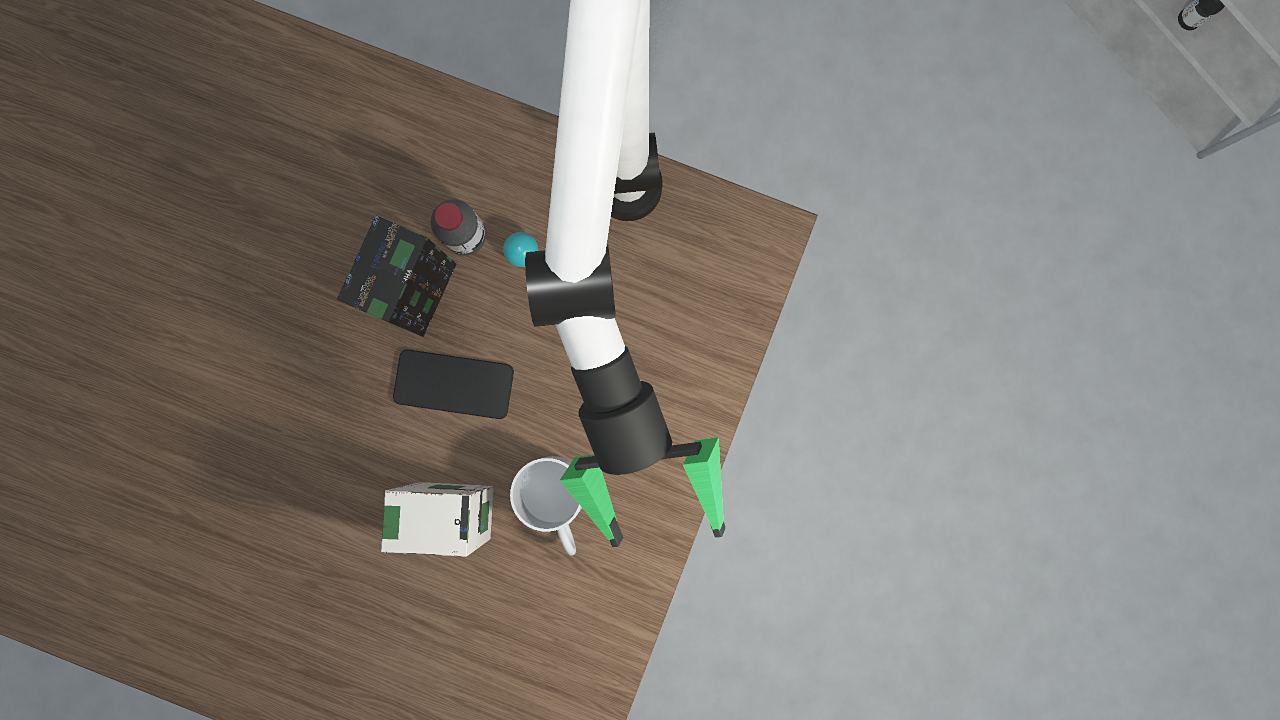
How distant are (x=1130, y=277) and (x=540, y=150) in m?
1.353

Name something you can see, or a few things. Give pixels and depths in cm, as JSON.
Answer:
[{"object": "bottle", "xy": [458, 227], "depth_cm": 118.0}, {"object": "phone", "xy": [453, 384], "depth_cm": 126.0}]

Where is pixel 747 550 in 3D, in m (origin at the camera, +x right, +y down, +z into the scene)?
(0.213, 0.377, 2.014)

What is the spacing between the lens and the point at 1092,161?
2.066 metres

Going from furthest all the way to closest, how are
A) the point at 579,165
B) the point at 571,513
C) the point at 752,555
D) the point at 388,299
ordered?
the point at 752,555 → the point at 571,513 → the point at 388,299 → the point at 579,165

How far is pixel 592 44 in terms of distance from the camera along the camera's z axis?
71.9 centimetres

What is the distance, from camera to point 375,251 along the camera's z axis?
1.101 metres

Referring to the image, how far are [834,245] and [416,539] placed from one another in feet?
4.043

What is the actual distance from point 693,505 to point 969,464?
968 mm

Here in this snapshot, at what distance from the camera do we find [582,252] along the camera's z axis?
2.721ft

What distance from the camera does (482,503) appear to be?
1.176 metres

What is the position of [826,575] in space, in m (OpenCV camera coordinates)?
(0.368, 0.425, 2.011)

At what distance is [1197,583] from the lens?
2.009 m

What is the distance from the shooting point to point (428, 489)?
1138mm

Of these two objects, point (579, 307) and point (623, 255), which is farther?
point (623, 255)

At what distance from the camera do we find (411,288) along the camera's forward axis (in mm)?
1126

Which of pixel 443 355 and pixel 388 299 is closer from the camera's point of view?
pixel 388 299

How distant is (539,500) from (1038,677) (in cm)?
125.4
